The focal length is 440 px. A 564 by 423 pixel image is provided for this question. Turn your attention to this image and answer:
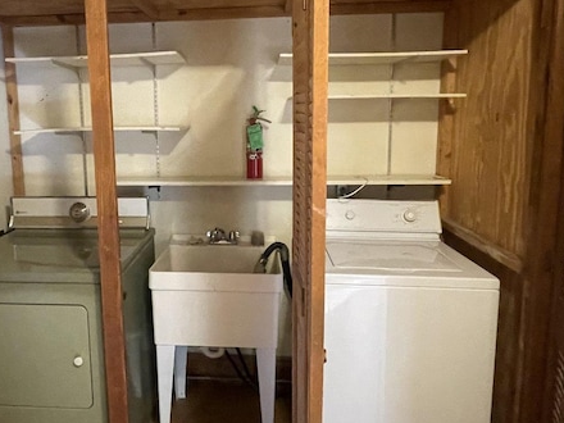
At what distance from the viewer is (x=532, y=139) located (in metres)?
1.59

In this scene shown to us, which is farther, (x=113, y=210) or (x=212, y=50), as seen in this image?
(x=212, y=50)

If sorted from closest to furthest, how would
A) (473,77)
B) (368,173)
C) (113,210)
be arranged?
(113,210) < (473,77) < (368,173)

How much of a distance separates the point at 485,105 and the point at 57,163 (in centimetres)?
208

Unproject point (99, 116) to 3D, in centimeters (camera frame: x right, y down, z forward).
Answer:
(-59, -31, 135)

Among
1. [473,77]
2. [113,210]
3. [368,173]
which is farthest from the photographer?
[368,173]

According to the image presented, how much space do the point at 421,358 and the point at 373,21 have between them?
155 centimetres

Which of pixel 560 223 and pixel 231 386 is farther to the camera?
pixel 231 386

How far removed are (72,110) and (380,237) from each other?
1.69 meters

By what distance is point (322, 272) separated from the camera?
3.58 ft

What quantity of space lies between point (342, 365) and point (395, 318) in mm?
259

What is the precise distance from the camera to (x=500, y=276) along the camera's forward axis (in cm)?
186

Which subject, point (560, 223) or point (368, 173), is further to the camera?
point (368, 173)

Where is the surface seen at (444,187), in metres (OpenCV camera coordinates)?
(0.79, -0.12, 2.28)

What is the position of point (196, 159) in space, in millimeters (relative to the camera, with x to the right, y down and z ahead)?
(-456, -277, 2292)

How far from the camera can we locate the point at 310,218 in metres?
1.07

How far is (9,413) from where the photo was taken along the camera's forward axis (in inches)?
66.2

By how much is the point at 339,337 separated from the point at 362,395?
0.24 m

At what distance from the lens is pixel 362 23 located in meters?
2.19

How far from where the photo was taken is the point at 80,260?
1731mm

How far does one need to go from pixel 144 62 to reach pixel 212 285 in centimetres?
118

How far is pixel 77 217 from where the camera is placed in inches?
83.5

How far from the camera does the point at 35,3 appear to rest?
1.76m
